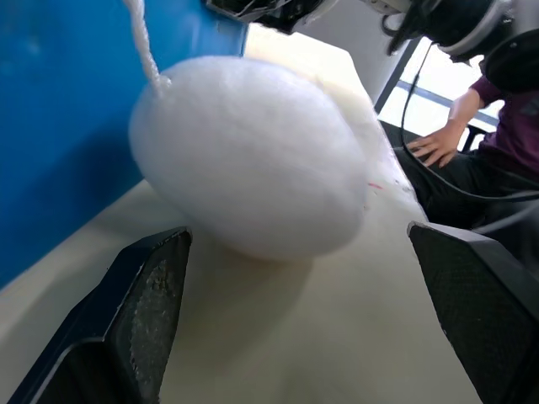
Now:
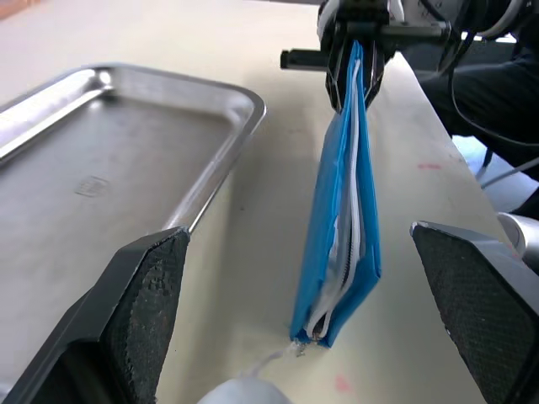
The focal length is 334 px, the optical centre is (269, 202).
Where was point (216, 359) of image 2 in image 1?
out of view
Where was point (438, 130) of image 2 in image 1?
[385, 151]
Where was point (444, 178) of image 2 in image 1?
[383, 198]
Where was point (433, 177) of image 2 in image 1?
[369, 193]
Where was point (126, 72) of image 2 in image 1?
out of view
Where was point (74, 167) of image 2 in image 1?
out of view
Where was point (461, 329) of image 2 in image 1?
on the gripper
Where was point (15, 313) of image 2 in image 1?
out of view
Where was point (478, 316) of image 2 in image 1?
on the gripper
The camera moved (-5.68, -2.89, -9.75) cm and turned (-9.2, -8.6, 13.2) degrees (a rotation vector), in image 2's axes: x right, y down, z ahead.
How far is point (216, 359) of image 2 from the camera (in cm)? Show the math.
Match in image 1: out of view, so can't triangulate
Estimated depth ~ 16.4 cm
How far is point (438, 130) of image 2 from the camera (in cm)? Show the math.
Match in image 1: (385, 151)
Lens distortion: small
Without the rotation = (385, 151) rotated by (9.2, 8.6, -13.2) degrees = (428, 54)
Shift in y = 54 - 130 = -76 px
Pixels from centre = 54 - 202 = -148 px
Depth = (focal length * move down - pixels from centre * move ahead) / shift = (334 * (-2.89) - (-148) * (-9.75)) / (-76) = (-965.26 - 1443) / (-76) = -2408.26 / (-76) = 31.7 cm
